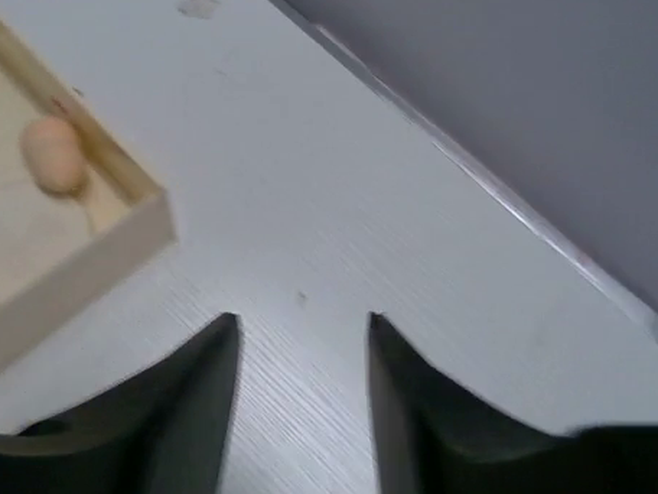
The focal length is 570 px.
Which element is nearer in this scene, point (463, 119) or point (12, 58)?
point (12, 58)

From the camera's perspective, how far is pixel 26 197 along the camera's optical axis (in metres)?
0.377

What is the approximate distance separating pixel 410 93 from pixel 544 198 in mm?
139

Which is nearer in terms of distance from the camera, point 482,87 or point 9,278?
point 9,278

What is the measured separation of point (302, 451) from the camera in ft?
1.167

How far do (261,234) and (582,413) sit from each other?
0.852ft

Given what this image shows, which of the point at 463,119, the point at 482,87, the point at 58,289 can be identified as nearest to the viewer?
the point at 58,289

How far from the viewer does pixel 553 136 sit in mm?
403

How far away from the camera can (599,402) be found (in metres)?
0.397

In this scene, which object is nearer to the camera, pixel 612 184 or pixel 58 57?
pixel 612 184

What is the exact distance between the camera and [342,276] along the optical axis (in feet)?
1.329

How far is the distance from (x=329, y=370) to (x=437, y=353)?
78 millimetres

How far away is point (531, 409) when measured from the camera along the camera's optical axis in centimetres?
38.8

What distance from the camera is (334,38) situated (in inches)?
19.54

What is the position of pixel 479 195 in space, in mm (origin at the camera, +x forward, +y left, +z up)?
(447, -119, 40)

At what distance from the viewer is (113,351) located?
36.3 centimetres

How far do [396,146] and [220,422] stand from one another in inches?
14.27

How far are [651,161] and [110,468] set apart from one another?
1.265 ft

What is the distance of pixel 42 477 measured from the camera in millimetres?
45

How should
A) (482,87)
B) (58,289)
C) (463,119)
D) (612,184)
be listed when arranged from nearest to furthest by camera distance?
(58,289), (612,184), (482,87), (463,119)

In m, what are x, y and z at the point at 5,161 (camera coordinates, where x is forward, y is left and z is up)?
(0.397, 0.229, 0.061)

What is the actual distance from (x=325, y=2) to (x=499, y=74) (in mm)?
169

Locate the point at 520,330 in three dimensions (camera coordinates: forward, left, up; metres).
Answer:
(0.409, -0.139, -0.061)
